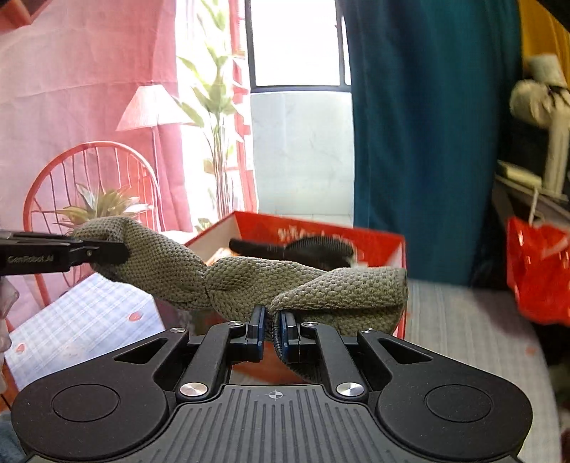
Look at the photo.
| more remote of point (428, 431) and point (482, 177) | Point (482, 177) |
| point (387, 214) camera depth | 48.9cm |
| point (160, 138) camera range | 65.7cm |
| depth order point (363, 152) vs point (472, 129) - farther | Point (363, 152) |
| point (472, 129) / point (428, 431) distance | 46.3cm |
